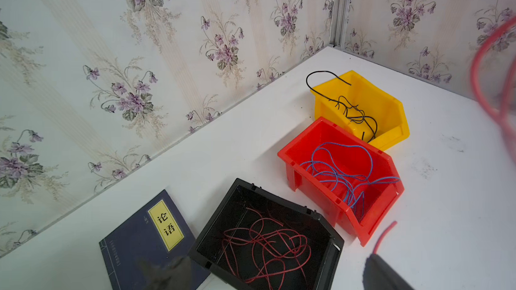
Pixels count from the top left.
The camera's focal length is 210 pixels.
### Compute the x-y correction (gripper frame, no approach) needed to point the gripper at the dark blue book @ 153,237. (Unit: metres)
left: 0.211 m and down: 0.204 m

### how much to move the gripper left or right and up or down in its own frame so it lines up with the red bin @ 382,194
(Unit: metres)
right: 0.165 m and down: 0.126 m

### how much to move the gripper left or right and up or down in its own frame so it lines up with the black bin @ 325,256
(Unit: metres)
right: 0.065 m and down: 0.165 m

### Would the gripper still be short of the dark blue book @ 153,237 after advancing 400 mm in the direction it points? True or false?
false

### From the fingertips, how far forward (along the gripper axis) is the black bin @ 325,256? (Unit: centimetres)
12.7 cm

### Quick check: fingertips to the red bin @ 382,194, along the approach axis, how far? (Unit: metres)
0.201 m

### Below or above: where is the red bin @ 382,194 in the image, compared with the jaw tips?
above

